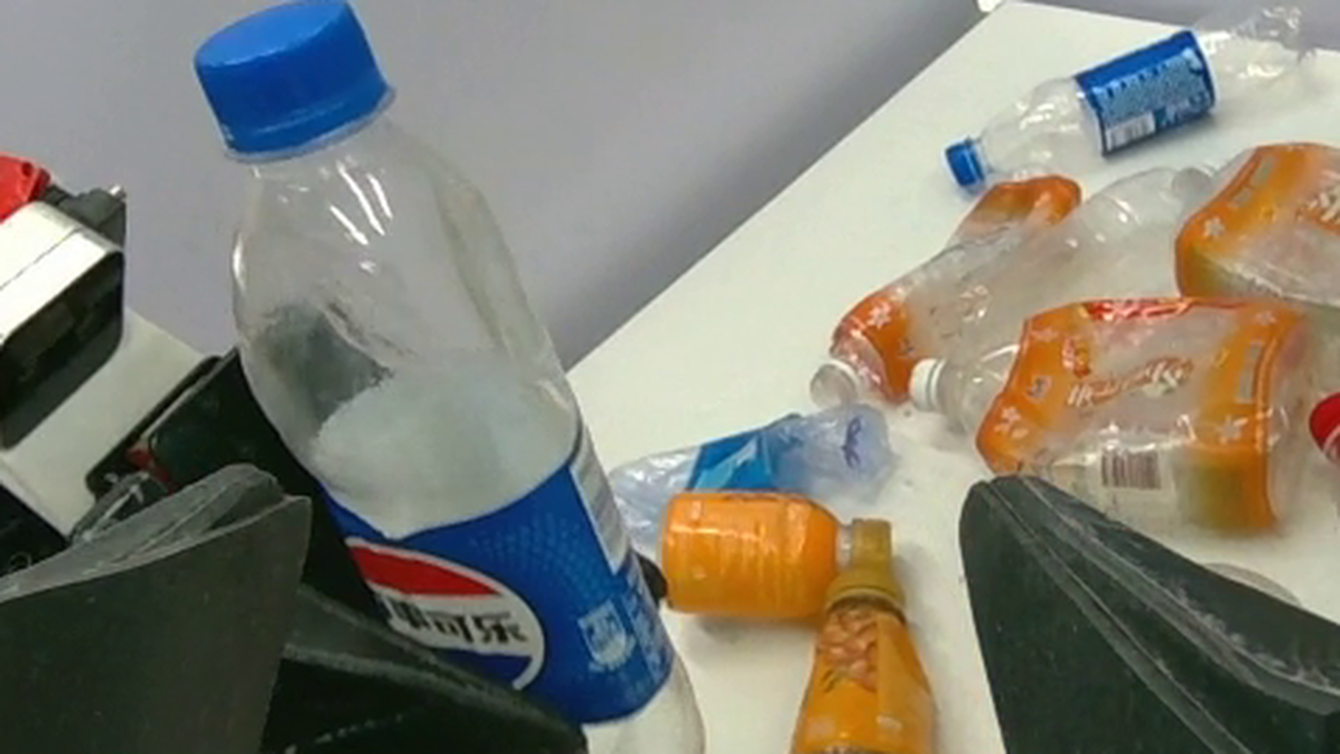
To centre the blue cap located at (287, 65) by trimming the frame, which side should I trim, right or left?
[1] right
[2] left
Answer: [1] right
With x growing to the right, is centre_x minus the blue cap located at (287, 65)'s x less than zero?
[1] no
[2] yes
Answer: [1] no
